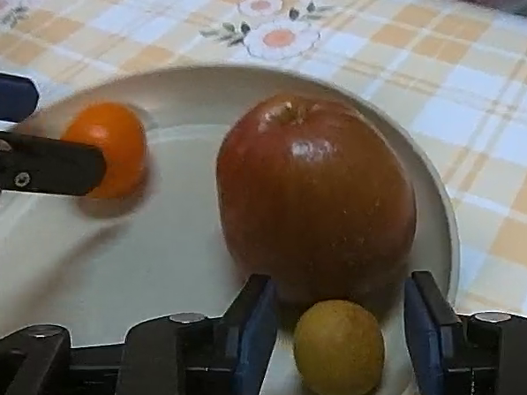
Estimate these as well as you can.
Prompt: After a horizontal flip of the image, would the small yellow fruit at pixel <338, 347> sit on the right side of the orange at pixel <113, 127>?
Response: No

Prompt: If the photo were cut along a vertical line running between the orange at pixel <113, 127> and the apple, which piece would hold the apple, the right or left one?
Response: Right

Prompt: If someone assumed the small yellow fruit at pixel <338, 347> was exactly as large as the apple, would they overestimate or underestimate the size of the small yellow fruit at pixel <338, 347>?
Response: Overestimate

